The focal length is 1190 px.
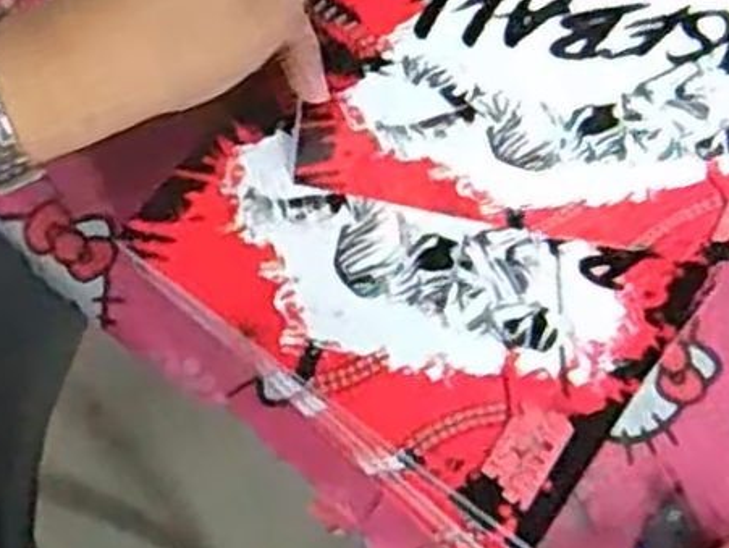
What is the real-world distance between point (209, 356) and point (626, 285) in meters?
0.181

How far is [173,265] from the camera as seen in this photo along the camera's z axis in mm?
466

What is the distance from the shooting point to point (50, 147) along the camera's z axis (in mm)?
360

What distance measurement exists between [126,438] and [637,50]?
889mm

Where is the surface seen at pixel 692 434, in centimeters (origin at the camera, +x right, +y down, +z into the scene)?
(14.3, 7.0, 53.2)

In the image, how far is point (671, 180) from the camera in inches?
17.42

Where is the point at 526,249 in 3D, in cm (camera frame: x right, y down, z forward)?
(6.5, -1.0, 48.0)

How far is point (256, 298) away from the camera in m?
0.466

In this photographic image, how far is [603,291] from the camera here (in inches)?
18.77

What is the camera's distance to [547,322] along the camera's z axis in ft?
1.551

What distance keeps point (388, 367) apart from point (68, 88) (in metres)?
0.177

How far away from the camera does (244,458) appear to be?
119.7 centimetres

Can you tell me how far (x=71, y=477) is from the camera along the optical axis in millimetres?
1180

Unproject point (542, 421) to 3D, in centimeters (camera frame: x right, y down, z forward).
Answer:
(6.8, 5.6, 46.2)

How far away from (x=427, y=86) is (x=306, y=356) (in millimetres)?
117

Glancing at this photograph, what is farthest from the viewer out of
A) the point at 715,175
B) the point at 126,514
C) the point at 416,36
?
the point at 126,514

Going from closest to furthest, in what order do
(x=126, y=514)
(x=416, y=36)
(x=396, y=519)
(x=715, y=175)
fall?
1. (x=416, y=36)
2. (x=715, y=175)
3. (x=396, y=519)
4. (x=126, y=514)

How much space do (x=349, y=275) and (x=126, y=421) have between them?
0.759 meters

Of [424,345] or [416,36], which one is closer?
[416,36]

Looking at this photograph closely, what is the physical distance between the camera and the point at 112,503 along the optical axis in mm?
1187

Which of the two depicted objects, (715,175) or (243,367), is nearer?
(715,175)

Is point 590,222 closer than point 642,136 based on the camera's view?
No
